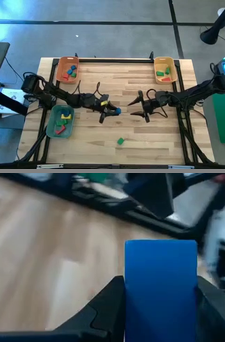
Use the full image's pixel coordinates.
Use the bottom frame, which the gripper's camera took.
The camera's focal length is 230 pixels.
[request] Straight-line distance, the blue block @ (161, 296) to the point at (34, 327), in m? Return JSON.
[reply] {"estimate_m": 0.197}
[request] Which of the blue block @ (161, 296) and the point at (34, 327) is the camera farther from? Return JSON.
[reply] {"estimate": "point at (34, 327)"}
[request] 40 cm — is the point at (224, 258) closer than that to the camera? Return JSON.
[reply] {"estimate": false}
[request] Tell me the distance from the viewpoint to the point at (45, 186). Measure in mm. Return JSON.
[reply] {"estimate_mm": 492}
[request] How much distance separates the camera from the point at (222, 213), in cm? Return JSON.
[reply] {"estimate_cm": 53.3}
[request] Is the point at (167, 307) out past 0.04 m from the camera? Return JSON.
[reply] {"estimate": true}
